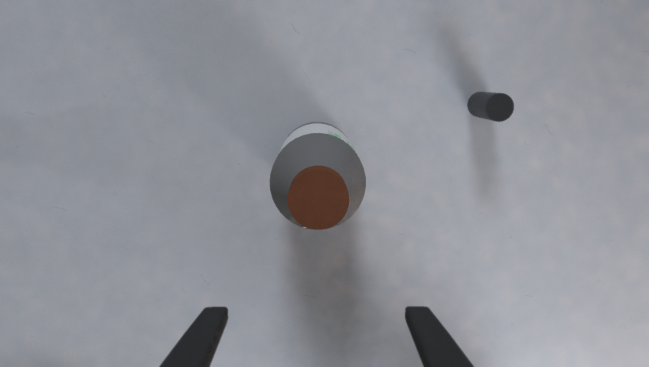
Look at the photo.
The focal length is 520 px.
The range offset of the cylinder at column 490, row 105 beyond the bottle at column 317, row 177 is 8.8 cm.
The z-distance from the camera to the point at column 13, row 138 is 37.7 cm.
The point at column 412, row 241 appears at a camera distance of 39.8 cm.
